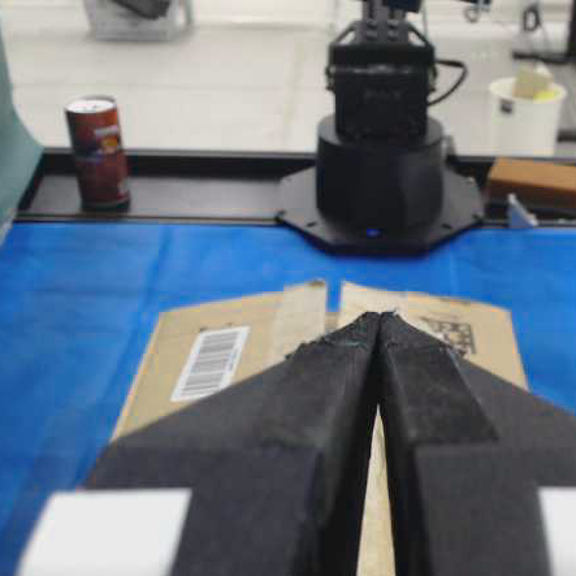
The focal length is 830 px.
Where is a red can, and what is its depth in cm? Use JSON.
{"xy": [96, 148], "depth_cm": 82.0}
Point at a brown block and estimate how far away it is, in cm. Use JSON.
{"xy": [542, 181], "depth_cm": 85.2}
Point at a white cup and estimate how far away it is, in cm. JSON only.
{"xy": [527, 115], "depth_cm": 236.8}
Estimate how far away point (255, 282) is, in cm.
71.4
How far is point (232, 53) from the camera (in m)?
3.387
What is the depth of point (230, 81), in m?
3.101
